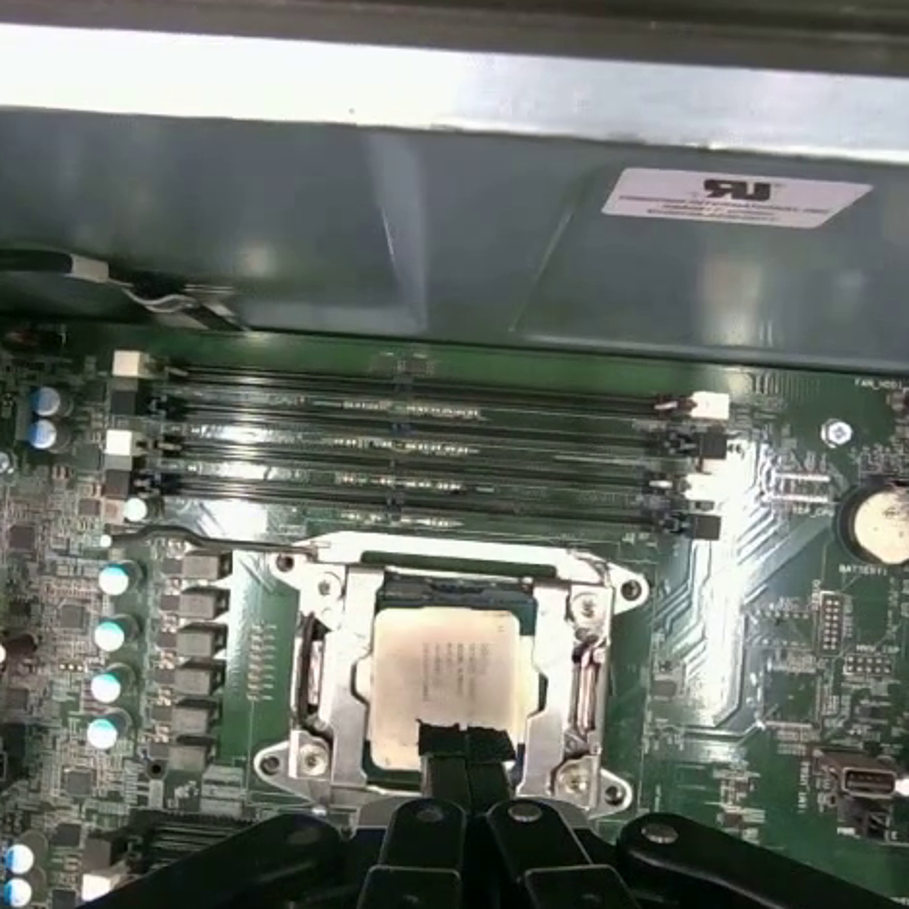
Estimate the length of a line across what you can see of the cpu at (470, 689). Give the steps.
Physical size ≈ 4.2 cm
Opposite edges: (371, 689), (528, 689)
Size in the image = 528 - 371 = 157 px
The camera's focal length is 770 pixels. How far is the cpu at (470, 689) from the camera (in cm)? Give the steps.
Distance from the camera = focal length × physical size / size in the image = 770 × 4.2 / 157 = 20.6 cm
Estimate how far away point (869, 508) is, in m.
0.202
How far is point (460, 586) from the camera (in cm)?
20.7
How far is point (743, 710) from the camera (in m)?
0.209
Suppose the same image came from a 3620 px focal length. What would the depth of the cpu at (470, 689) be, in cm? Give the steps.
Distance from the camera = focal length × physical size / size in the image = 3620 × 4.2 / 157 = 96.8 cm
